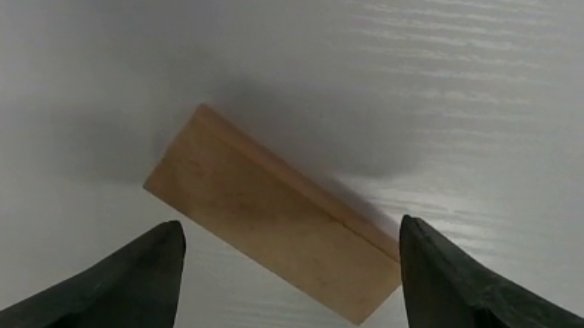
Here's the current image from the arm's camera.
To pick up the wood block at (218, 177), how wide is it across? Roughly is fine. 1 in
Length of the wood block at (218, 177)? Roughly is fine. 3 in
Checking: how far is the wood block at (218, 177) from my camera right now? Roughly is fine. 6 in
